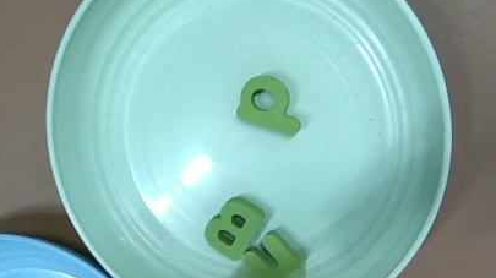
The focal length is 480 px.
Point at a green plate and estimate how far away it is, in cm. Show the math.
Pixel: (388, 56)
Edge pixels: (81, 235), (417, 19)
Apparent span = √((417 − 81)² + (235 − 19)²) = 399 px
Real span ≈ 19.7 cm
Distance = focal length × real span ÷ apparent span = 480 × 19.7 ÷ 399 = 23.7 cm
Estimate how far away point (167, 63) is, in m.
0.246
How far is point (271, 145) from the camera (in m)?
0.247
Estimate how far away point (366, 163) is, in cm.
24.0
